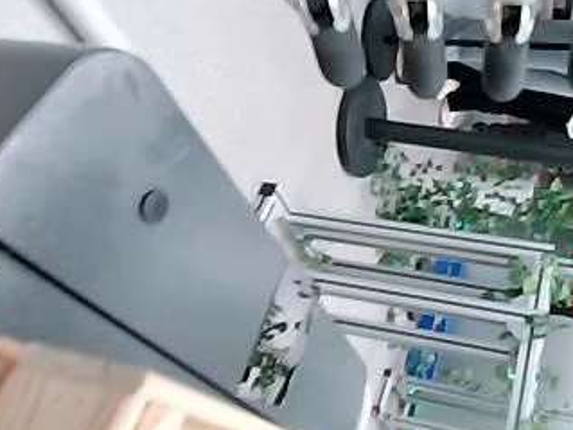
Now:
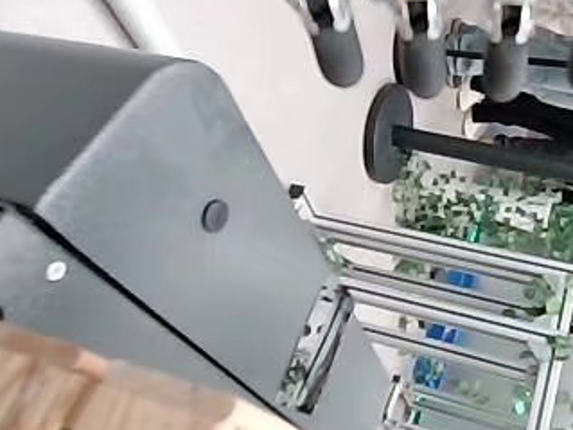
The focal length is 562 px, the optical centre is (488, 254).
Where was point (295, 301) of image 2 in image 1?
[252, 293]
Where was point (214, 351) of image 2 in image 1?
[165, 343]
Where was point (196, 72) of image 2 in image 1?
[125, 62]
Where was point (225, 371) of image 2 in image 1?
[180, 363]
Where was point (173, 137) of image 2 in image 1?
[100, 129]
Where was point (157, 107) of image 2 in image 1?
[79, 99]
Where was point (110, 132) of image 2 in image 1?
[29, 125]
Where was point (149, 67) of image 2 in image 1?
[73, 56]
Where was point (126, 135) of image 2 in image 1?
[47, 128]
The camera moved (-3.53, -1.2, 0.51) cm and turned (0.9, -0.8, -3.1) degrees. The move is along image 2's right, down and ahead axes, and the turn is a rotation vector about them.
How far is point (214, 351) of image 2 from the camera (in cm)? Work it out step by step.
In image 1: (165, 343)
Lens distortion: small
Corrected for the turn = (165, 343) rotated by (-0.9, 0.8, 3.1) degrees = (170, 334)
Parallax in x = 170 - 214 = -44 px
Pixels from centre = 170 - 488 = -318 px
Depth = (focal length * move right - pixels from centre * move ahead) / parallax = (562 * (-3.53) - (-318) * 0.51) / (-44) = (-1983.86 - (-162.18)) / (-44) = -1821.68 / (-44) = 41.4 cm
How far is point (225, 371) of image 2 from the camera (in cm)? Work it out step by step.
In image 1: (180, 363)
Lens distortion: small
Corrected for the turn = (180, 363) rotated by (-0.9, 0.8, 3.1) degrees = (184, 355)
Parallax in x = 184 - 225 = -41 px
Pixels from centre = 184 - 488 = -304 px
Depth = (focal length * move right - pixels from centre * move ahead) / parallax = (562 * (-3.53) - (-304) * 0.51) / (-41) = (-1983.86 - (-155.04)) / (-41) = -1828.82 / (-41) = 44.6 cm
